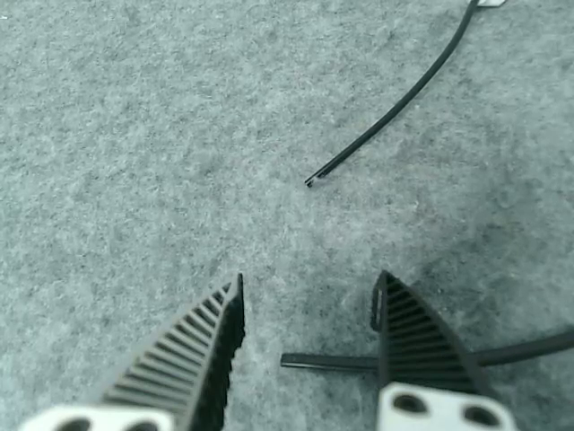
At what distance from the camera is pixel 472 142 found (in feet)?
0.600

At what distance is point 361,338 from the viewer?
0.524 feet

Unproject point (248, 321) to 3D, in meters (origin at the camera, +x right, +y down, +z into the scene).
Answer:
(-0.015, 0.044, 0.172)

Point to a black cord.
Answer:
(327, 362)

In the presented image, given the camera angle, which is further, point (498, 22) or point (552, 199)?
point (498, 22)

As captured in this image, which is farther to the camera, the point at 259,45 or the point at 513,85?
the point at 259,45

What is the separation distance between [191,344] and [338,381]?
0.081m

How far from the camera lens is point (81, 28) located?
0.925ft

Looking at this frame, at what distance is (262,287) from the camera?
6.97 inches

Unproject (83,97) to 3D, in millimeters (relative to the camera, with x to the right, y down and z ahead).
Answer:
(-125, -74, 252)

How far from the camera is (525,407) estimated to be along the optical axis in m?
0.139

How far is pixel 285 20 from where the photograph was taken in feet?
0.786

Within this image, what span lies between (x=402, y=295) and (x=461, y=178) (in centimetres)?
8.7

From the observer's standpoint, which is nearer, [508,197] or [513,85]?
[508,197]

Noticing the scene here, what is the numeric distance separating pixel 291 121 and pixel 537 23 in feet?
0.433

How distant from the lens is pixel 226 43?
9.55 inches

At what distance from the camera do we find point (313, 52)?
225mm

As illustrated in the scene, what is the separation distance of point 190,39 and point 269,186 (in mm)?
121
